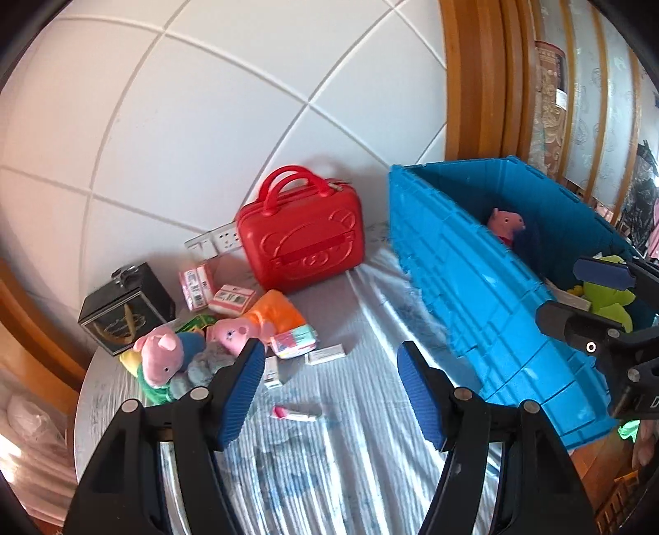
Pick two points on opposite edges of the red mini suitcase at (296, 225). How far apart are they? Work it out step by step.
Actual span ≈ 28.3 cm
Edge pixels: (243, 246), (359, 201)
Span in the image = √((359 − 243)² + (246 − 201)²) = 124 px
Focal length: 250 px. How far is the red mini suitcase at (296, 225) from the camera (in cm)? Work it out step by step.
Depth = focal length × actual span ÷ span in the image = 250 × 28.3 ÷ 124 = 57.1 cm
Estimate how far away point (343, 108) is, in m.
0.552
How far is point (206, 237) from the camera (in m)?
0.616
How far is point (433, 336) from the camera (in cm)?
51.5
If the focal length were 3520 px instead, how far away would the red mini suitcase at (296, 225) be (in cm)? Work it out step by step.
Depth = focal length × actual span ÷ span in the image = 3520 × 28.3 ÷ 124 = 803.4 cm
